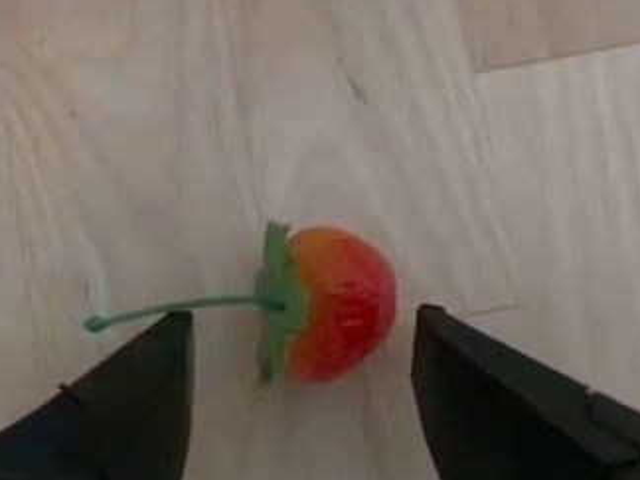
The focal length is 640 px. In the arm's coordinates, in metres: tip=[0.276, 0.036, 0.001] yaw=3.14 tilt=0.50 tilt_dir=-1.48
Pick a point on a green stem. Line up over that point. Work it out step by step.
Green stem: at (230, 301)
Spot straight below the gripper: (301, 334)
Offset right in the image ~ -0.013 m
Offset up in the image ~ 0.006 m
Image right, in the arm's axes = (cos(yaw), sin(yaw)) = (cos(3.14), sin(3.14)) = (-1.000, 0.002)
Image up, in the arm's axes = (-sin(yaw), cos(yaw)) = (-0.002, -1.000)
Move = offset right * image right + offset up * image up = -0.013 * (-1.000, 0.002) + 0.006 * (-0.002, -1.000) = (0.013, -0.006) m
Goal = tip + move = (0.276, 0.036) + (0.013, -0.006) = (0.289, 0.030) m
Length of the move = sqrt(0.013**2 + (-0.006)**2) = 0.014 m
Lined up to begin with (within 0.02 m)? 0.014 < 0.02, so yes
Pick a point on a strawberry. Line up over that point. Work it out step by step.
Strawberry: at (322, 295)
Spot straight below the gripper: (301, 334)
Offset right in the image ~ 0.004 m
Offset up in the image ~ 0.007 m
Image right, in the arm's axes = (cos(yaw), sin(yaw)) = (cos(3.14), sin(3.14)) = (-1.000, 0.002)
Image up, in the arm's axes = (-sin(yaw), cos(yaw)) = (-0.002, -1.000)
Move = offset right * image right + offset up * image up = 0.004 * (-1.000, 0.002) + 0.007 * (-0.002, -1.000) = (-0.004, -0.007) m
Goal = tip + move = (0.276, 0.036) + (-0.004, -0.007) = (0.272, 0.029) m
Length of the move = sqrt((-0.004)**2 + (-0.007)**2) = 0.008 m
Lined up to begin with (within 0.02 m)? 0.008 < 0.02, so yes
